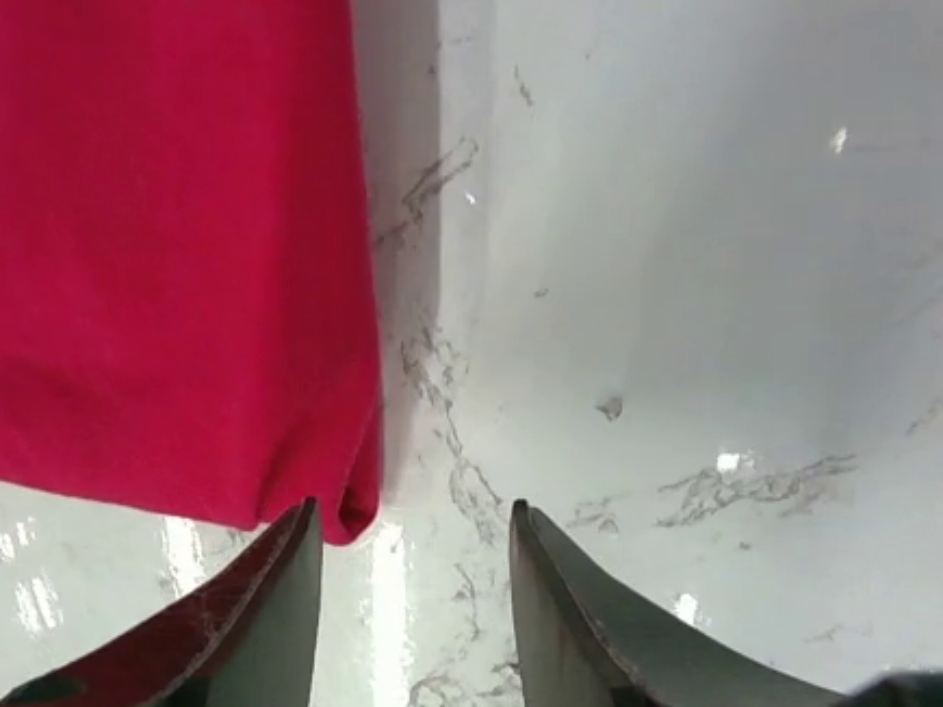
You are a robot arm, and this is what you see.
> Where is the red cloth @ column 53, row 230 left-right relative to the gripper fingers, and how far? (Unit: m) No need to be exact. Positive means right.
-0.07
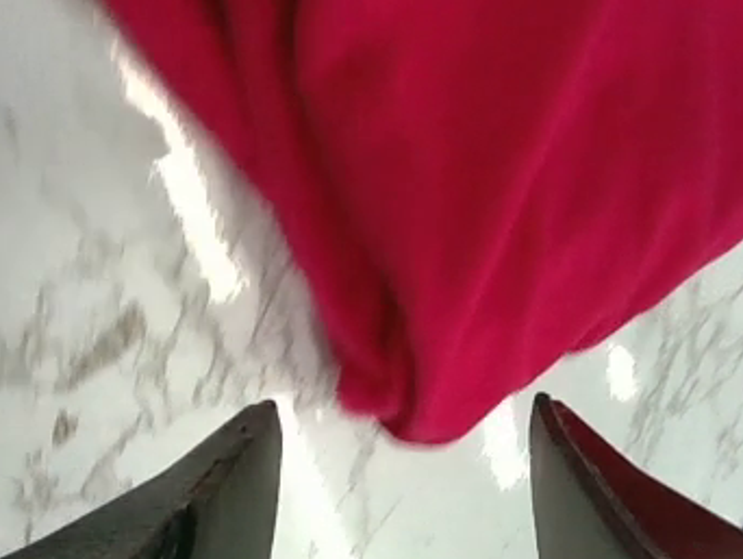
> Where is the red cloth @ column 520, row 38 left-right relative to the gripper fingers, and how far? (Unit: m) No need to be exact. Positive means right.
0.03
